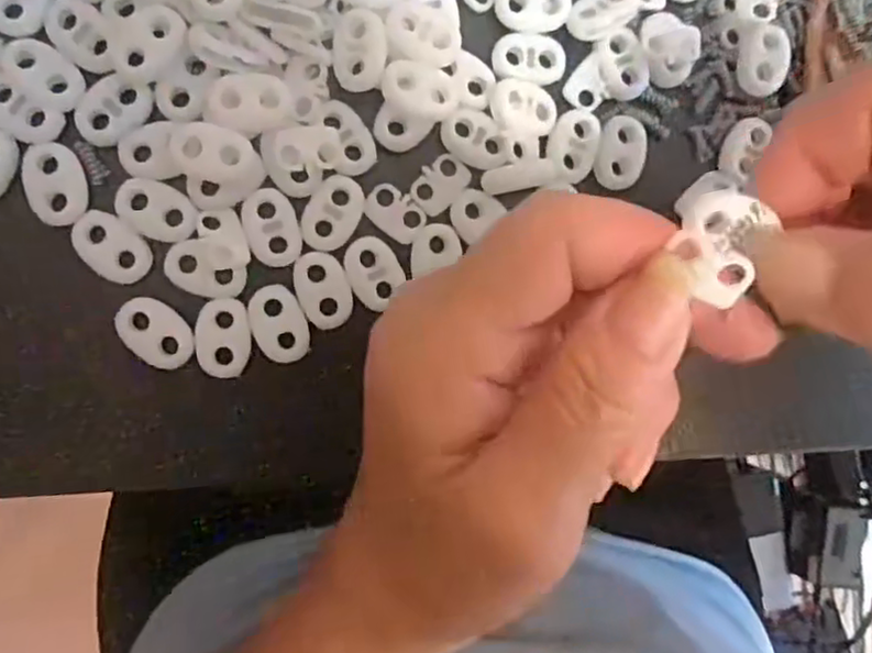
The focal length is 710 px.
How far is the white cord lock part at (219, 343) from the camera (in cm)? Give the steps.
Opposite edges: (223, 298), (223, 379)
Actual size ≈ 2.3 cm
Size in the image = 379 − 298 = 81 px
Depth = focal length × actual size ÷ size in the image = 710 × 2.3 ÷ 81 = 20.2 cm
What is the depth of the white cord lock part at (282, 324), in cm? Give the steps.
Opposite edges: (261, 288), (296, 361)
Actual size ≈ 2.3 cm
Size in the image = √((296 − 261)² + (361 − 288)²) = 81 px
Depth = focal length × actual size ÷ size in the image = 710 × 2.3 ÷ 81 = 20.2 cm
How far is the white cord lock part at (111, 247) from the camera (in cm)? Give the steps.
Opposite edges: (79, 219), (143, 278)
Actual size ≈ 2.4 cm
Size in the image = √((143 − 79)² + (278 − 219)²) = 87 px
Depth = focal length × actual size ÷ size in the image = 710 × 2.4 ÷ 87 = 19.6 cm
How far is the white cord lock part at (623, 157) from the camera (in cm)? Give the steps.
Opposite edges: (630, 116), (612, 191)
Actual size ≈ 2.4 cm
Size in the image = √((630 − 612)² + (191 − 116)²) = 77 px
Depth = focal length × actual size ÷ size in the image = 710 × 2.4 ÷ 77 = 22.1 cm
